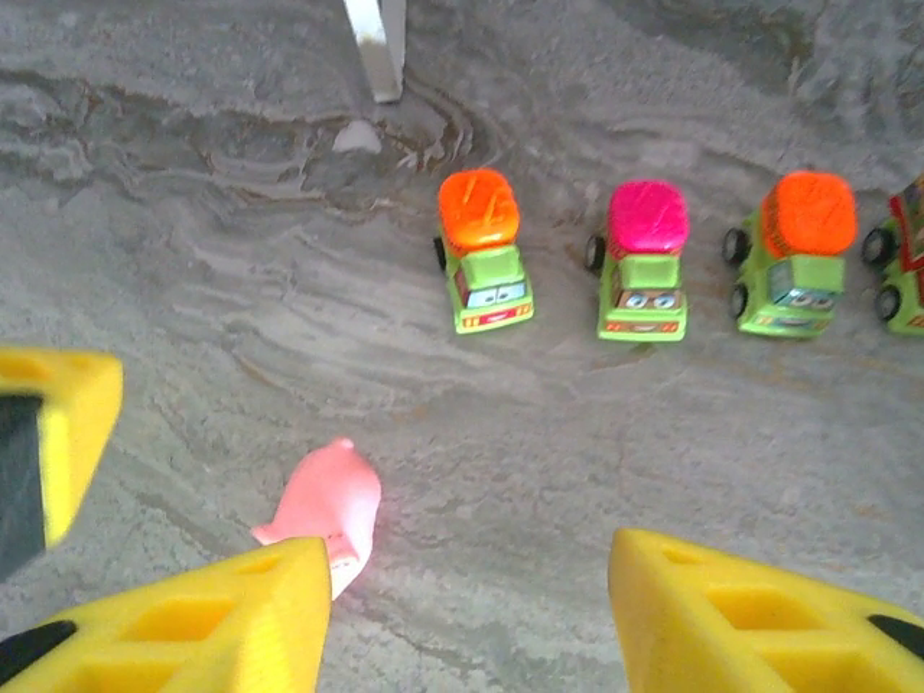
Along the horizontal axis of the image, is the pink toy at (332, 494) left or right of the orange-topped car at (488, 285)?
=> left
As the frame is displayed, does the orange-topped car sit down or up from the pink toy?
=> up
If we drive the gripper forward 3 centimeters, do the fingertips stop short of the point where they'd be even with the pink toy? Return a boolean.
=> true
